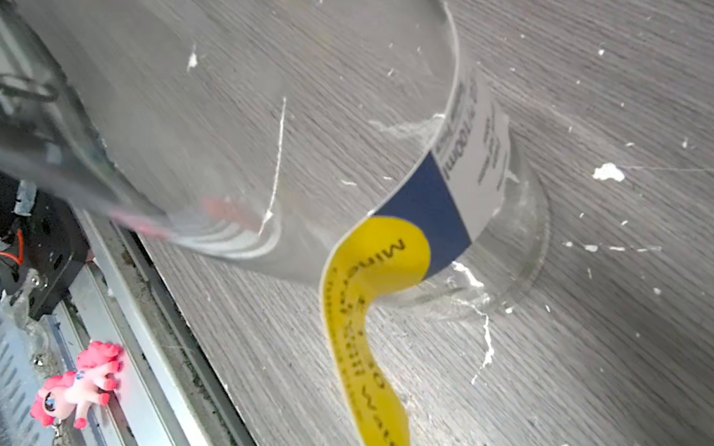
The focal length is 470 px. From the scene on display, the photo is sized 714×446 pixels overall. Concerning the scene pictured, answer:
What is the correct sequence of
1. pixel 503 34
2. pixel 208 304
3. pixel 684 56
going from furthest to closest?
pixel 208 304, pixel 503 34, pixel 684 56

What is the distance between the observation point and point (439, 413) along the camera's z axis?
0.184 metres

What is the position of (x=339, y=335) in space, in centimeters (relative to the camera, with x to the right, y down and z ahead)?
(-0.3, 2.1, 9.4)

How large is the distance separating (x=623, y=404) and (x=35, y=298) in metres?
0.365

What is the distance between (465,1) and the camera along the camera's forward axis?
0.743ft

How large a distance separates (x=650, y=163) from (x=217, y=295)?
8.68 inches

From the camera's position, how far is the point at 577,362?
6.30 inches

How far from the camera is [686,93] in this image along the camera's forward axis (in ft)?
0.527

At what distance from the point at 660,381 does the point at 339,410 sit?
5.14 inches

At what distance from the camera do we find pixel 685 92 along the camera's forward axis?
0.161 meters

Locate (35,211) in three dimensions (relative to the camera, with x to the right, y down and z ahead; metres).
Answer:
(-0.226, -0.007, 0.375)

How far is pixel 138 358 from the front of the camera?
29.8cm

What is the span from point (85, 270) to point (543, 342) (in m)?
0.303

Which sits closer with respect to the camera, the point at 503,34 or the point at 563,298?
the point at 563,298

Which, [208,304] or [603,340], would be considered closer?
[603,340]

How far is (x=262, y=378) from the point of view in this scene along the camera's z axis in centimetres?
23.9

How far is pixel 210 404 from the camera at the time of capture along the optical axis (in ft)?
0.850

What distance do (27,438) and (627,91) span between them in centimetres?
39.0

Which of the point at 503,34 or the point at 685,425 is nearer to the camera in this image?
the point at 685,425

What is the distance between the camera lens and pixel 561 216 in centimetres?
17.6

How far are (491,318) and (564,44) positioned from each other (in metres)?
0.112

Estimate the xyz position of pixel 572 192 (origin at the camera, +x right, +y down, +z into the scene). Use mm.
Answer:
(84, -11, 176)

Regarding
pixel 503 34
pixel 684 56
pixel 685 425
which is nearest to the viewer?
pixel 685 425
